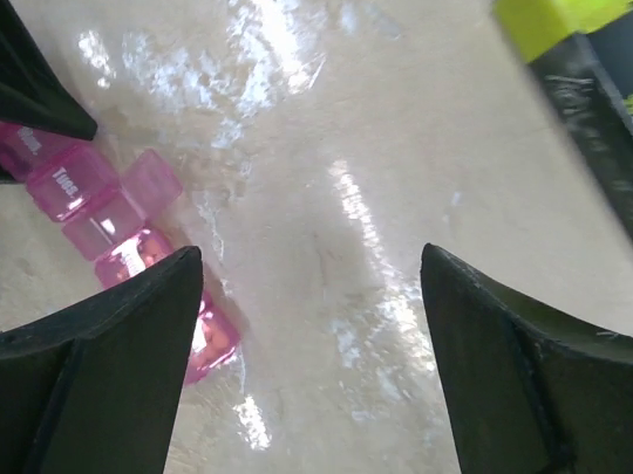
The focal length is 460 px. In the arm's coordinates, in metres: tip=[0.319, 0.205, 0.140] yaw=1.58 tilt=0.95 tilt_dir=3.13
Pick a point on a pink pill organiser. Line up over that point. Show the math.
Pink pill organiser: at (106, 210)
Going straight down, the gripper lands at: (307, 246)
Error right in the picture: about -0.114 m
Error up in the picture: about 0.021 m
Picture right, in the arm's axes = (cos(yaw), sin(yaw)) = (cos(1.58), sin(1.58)) = (-0.009, 1.000)
Picture up, in the arm's axes = (-sin(yaw), cos(yaw)) = (-1.000, -0.009)
Move = error right * picture right + error up * picture up = -0.114 * (-0.009, 1.000) + 0.021 * (-1.000, -0.009) = (-0.020, -0.114) m
New position = tip + move = (0.319, 0.205) + (-0.020, -0.114) = (0.299, 0.091) m
Length of the move = sqrt((-0.020)^2 + (-0.114)^2) = 0.116 m
Lined up to begin with (within 0.02 m)? 0.116 >= 0.02, so no
